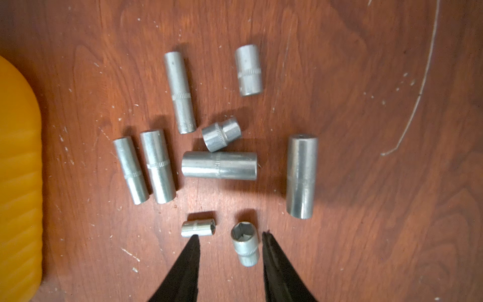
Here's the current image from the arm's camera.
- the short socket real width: 0.017 meters.
